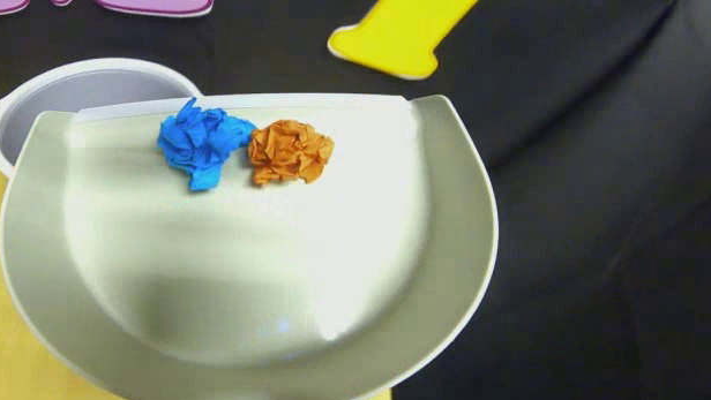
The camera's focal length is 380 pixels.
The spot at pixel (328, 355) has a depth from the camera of 5.5 inches.
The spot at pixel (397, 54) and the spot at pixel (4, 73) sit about 24.3 inches from each other.
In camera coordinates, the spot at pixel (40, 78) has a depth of 11.0 inches.
